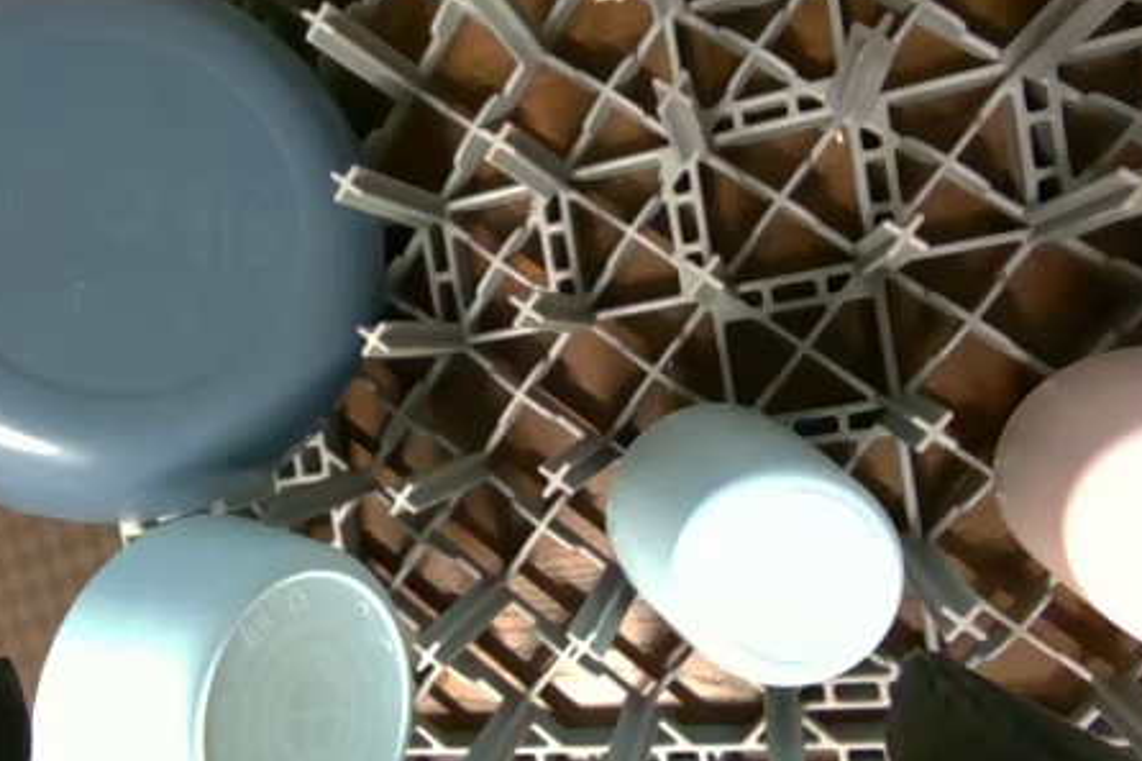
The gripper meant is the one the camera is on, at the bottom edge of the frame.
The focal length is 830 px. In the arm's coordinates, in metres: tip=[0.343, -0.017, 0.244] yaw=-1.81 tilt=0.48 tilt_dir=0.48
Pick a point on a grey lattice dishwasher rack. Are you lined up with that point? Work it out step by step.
Grey lattice dishwasher rack: pixel (1069, 160)
Where the gripper would land: (642, 509)
Offset right in the image: about 0.125 m
Offset up in the image: about 0.111 m
Image right, in the arm's axes = (cos(yaw), sin(yaw)) = (cos(-1.81), sin(-1.81)) = (-0.237, -0.972)
Image up, in the arm's axes = (-sin(yaw), cos(yaw)) = (0.972, -0.237)
Move = offset right * image right + offset up * image up = 0.125 * (-0.237, -0.972) + 0.111 * (0.972, -0.237) = (0.078, -0.148) m
Goal = tip + move = (0.343, -0.017) + (0.078, -0.148) = (0.421, -0.165) m
Length of the move = sqrt(0.078^2 + (-0.148)^2) = 0.167 m
Lined up (within 0.02 m)? 0.167 >= 0.02, so no
